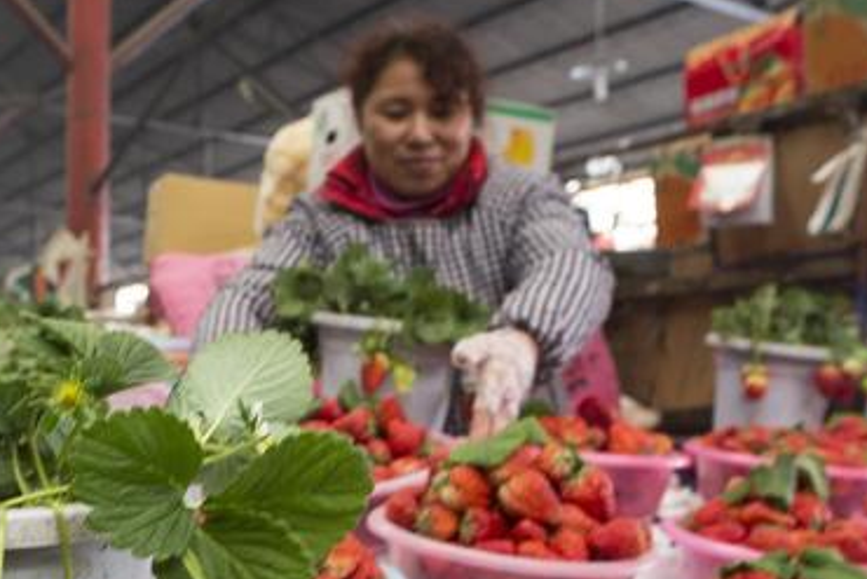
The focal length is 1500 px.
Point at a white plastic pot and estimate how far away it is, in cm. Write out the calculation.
Location: (418, 357)
Endpoints: (315, 322), (448, 397)
Size in the image = sqrt((448 - 315)^2 + (397 - 322)^2) = 153 px
Physical size: about 18.5 cm
Depth = focal length * physical size / size in the image = 1500 * 18.5 / 153 = 181.4 cm
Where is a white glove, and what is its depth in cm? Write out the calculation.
Location: (495, 376)
Endpoints: (486, 434), (502, 329)
Size in the image = sqrt((502 - 486)^2 + (434 - 329)^2) = 106 px
Physical size: about 11.9 cm
Depth = focal length * physical size / size in the image = 1500 * 11.9 / 106 = 168.4 cm
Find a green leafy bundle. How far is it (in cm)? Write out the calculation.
Location: (376, 298)
Endpoints: (275, 282), (490, 315)
Size in the image = sqrt((490 - 275)^2 + (315 - 282)^2) = 218 px
Physical size: about 27.2 cm
Depth = focal length * physical size / size in the image = 1500 * 27.2 / 218 = 187.2 cm
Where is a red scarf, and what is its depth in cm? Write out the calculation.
Location: (380, 207)
Endpoints: (317, 193), (481, 186)
Size in the image = sqrt((481 - 317)^2 + (193 - 186)^2) = 164 px
Physical size: about 23.8 cm
Depth = focal length * physical size / size in the image = 1500 * 23.8 / 164 = 217.7 cm
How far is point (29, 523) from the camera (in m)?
0.868
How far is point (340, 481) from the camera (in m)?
0.889
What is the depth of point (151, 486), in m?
0.875
